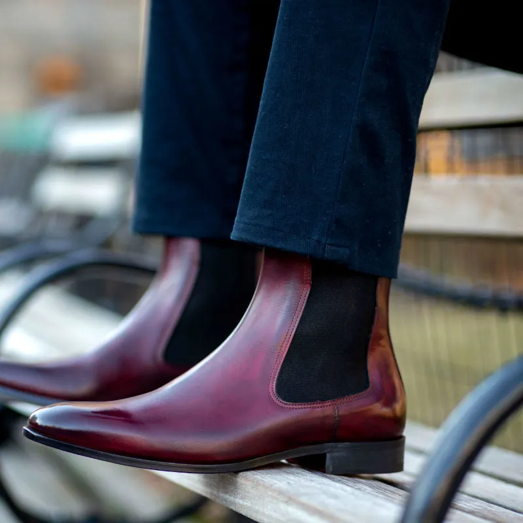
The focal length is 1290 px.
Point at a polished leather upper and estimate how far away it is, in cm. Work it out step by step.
Position in the image: (241, 393)
Edges: (34, 431), (392, 353)
Apparent span = sqrt((392 - 34)^2 + (431 - 353)^2) = 366 px
Physical span: about 28.5 cm
Depth = focal length * physical span / apparent span = 1290 * 28.5 / 366 = 100.5 cm
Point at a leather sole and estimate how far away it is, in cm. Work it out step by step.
Position in the image: (303, 458)
Edges: (26, 436), (400, 458)
Apparent span = sqrt((400 - 26)^2 + (458 - 436)^2) = 375 px
Physical span: about 29.6 cm
Depth = focal length * physical span / apparent span = 1290 * 29.6 / 375 = 101.8 cm
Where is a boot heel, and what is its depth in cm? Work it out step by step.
Position in the image: (357, 458)
Edges: (290, 462), (404, 452)
Apparent span = sqrt((404 - 290)^2 + (462 - 452)^2) = 114 px
Physical span: about 9.1 cm
Depth = focal length * physical span / apparent span = 1290 * 9.1 / 114 = 103.0 cm
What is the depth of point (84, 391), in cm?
114.5
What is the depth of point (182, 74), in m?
1.183
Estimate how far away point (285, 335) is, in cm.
101.3
